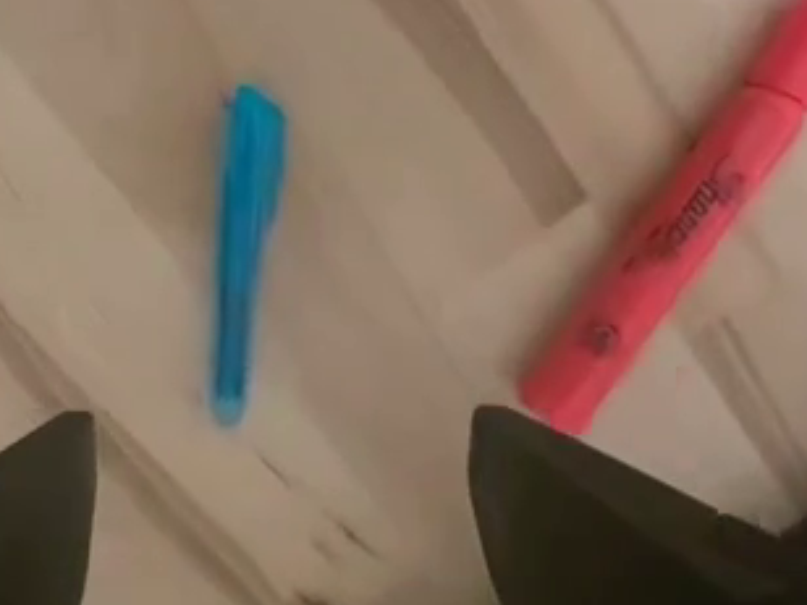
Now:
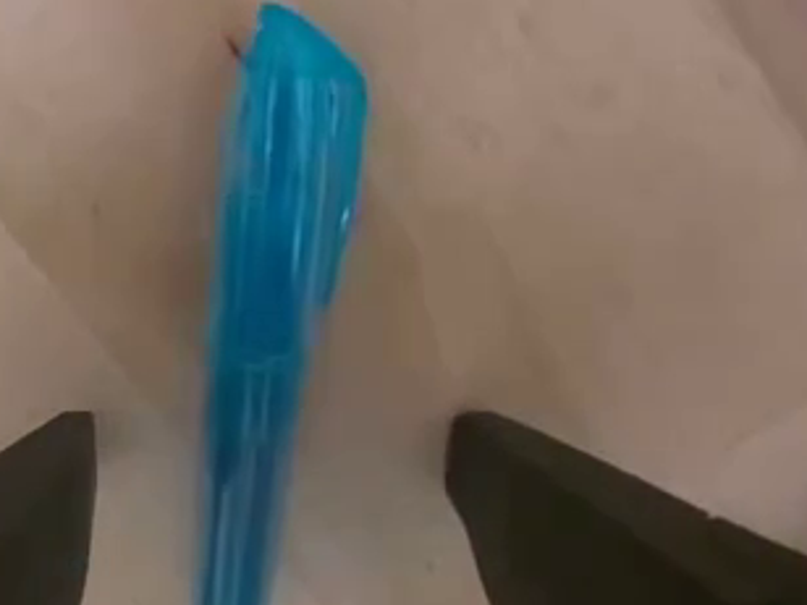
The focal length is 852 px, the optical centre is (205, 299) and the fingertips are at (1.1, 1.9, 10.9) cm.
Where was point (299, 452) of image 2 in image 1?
[263, 298]
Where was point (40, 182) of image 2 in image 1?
[135, 165]
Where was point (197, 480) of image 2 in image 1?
[211, 307]
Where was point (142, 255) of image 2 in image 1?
[182, 199]
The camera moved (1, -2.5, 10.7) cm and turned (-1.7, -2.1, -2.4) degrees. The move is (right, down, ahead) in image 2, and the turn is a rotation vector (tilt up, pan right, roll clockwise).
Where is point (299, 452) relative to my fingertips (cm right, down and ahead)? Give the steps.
Match in image 1: (263, 298)
Lens distortion: small
Corrected for the turn = (263, 298) rotated by (1.7, 2.1, 2.4) degrees = (295, 276)
Disparity in y = 276 - 452 = -176 px
Pixels from centre = 276 - 299 = -23 px
Depth = (focal length * move down - pixels from centre * move ahead) / disparity = (852 * (-2.5) - (-23) * 10.7) / (-176) = (-2130 - (-246.1)) / (-176) = -1883.9 / (-176) = 10.7 cm
Right of the camera = (x - centre x) * depth / focal length = (299 - 205) * 10.7 / 852 = 1.2 cm
Down from the camera = (y - centre y) * depth / focal length = (452 - 299) * 10.7 / 852 = 1.9 cm
From the fingertips = (right, down, depth) - fingertips = (1.2, 1.9, 10.7) - (1.1, 1.9, 10.9) = (0.1, 0.0, -0.2) cm
Between the fingers? yes
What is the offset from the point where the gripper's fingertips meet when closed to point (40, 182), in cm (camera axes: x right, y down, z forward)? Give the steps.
Match in image 1: (135, 165)
Lens distortion: small
Corrected for the turn = (135, 165) rotated by (1.7, 2.1, 2.4) degrees = (172, 137)
Disparity in x = 172 - 40 = 132 px
Pixels from centre = 172 - 205 = -33 px
Depth = (focal length * move right - pixels from centre * move ahead) / disparity = (852 * 1 - (-33) * 10.7) / 132 = (852 - (-353.1)) / 132 = 1205.1 / 132 = 9.1 cm
Right of the camera = (x - centre x) * depth / focal length = (40 - 205) * 9.1 / 852 = -1.8 cm
Down from the camera = (y - centre y) * depth / focal length = (182 - 299) * 9.1 / 852 = -1.2 cm
From the fingertips = (right, down, depth) - fingertips = (-1.8, -1.2, 9.1) - (1.1, 1.9, 10.9) = (-2.9, -3.1, -1.8) cm
Between the fingers? no
